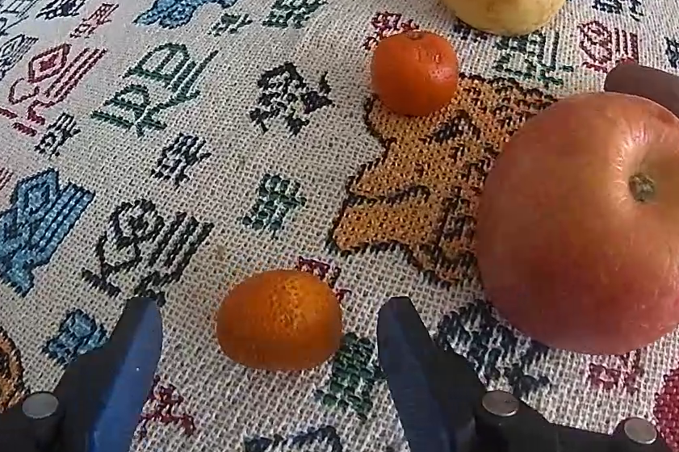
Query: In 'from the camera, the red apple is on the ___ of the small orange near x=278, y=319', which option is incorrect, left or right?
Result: left
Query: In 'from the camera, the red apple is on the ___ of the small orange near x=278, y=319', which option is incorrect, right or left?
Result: left
